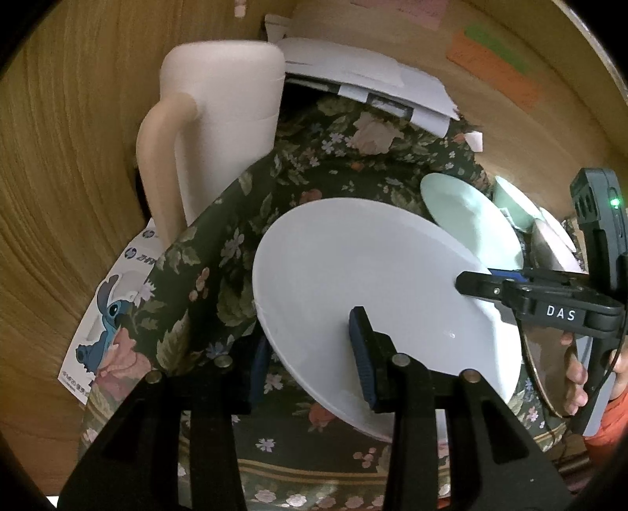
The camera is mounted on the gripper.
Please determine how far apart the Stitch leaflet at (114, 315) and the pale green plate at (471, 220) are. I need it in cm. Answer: 39.0 cm
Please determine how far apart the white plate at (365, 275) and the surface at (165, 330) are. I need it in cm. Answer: 12.5 cm
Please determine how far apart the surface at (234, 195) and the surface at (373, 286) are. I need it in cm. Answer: 10.4 cm
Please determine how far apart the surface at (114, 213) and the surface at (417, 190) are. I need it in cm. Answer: 32.0 cm
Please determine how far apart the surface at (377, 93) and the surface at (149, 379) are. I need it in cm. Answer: 24.9 cm
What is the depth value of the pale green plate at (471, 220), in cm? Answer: 28.1 cm
